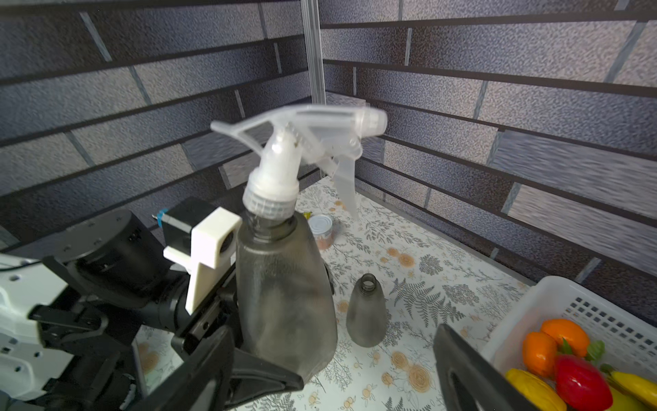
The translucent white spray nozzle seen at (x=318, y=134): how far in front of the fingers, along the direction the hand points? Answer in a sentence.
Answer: Moving straight along its axis, the tool tip reaches the level of the translucent white spray nozzle seen at (x=318, y=134) after 0.070m.
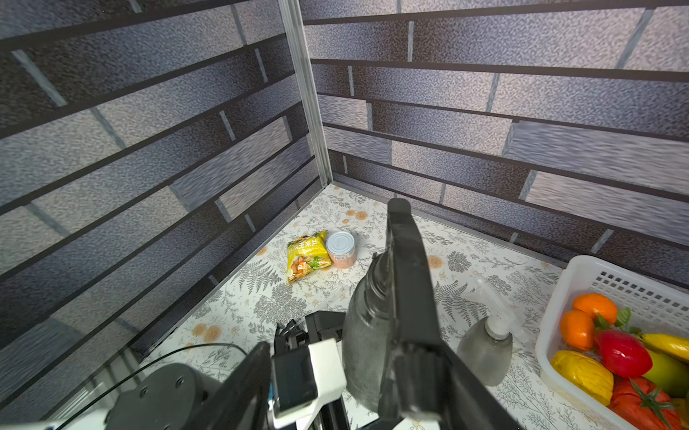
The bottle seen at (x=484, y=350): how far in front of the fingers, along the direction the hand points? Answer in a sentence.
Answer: Moving straight along its axis, the tool tip reaches the level of the bottle seen at (x=484, y=350) after 0.190m.
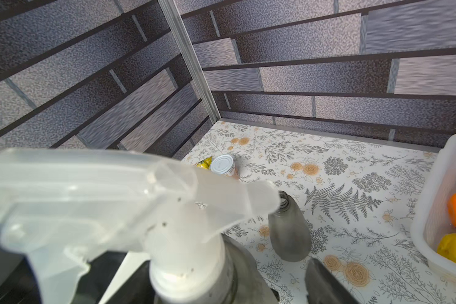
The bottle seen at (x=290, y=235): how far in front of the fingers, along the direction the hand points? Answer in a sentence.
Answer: Moving straight along its axis, the tool tip reaches the level of the bottle seen at (x=290, y=235) after 0.207m.
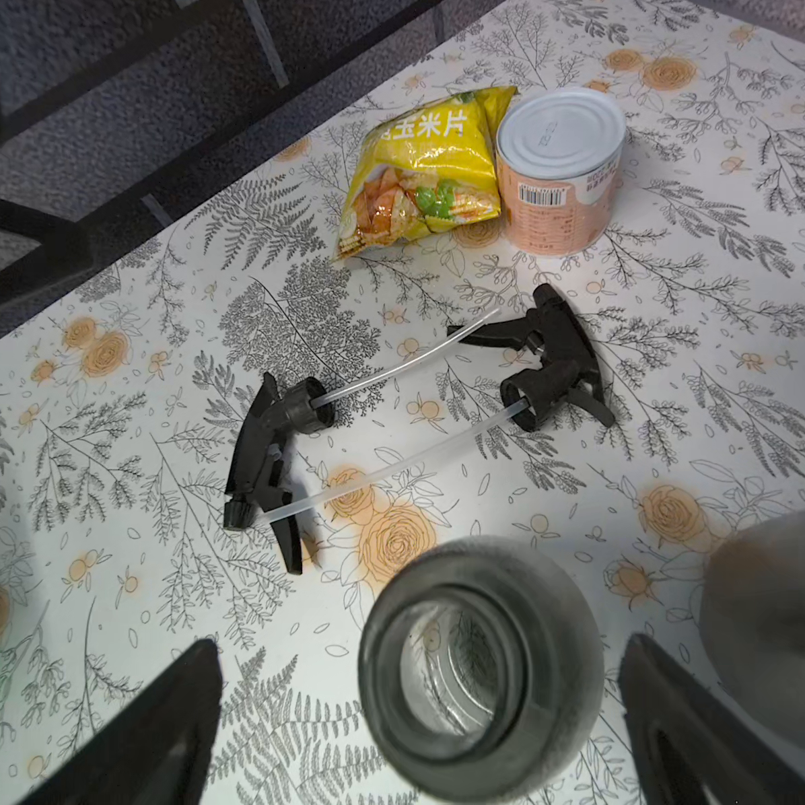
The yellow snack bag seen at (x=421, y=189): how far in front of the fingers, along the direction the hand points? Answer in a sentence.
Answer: Moving straight along its axis, the tool tip reaches the level of the yellow snack bag seen at (x=421, y=189) after 0.262m.
